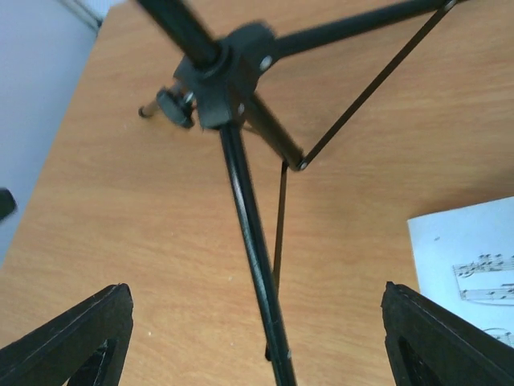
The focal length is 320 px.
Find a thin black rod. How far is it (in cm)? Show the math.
Location: (233, 145)
Edges: (248, 257), (267, 253)
Size in pixels = √((267 - 248)² + (257 - 253)²) = 19 px
Physical size ≈ 1.1 cm
Distance = focal length × physical size / size in pixels = 320 × 1.1 / 19 = 18.5 cm
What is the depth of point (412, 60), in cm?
30.9
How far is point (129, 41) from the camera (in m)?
0.584
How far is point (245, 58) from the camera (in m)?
0.175
